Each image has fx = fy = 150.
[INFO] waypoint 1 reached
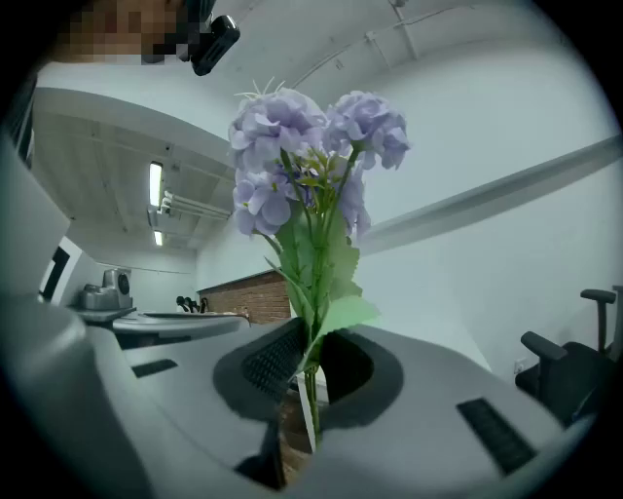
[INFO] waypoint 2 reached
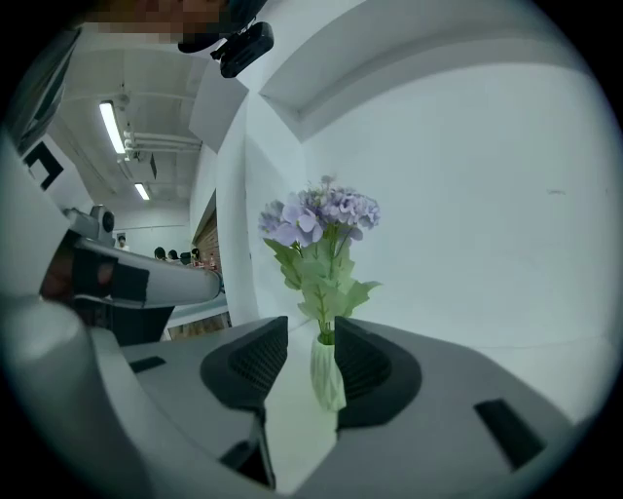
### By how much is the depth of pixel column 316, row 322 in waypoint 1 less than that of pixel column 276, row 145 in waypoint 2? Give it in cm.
29.6 centimeters.

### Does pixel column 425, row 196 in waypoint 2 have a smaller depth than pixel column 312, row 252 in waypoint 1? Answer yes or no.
No.

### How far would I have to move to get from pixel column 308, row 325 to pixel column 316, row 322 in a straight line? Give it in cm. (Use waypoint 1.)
~0.7 centimeters.

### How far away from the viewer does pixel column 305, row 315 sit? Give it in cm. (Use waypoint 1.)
~9.9 centimeters.

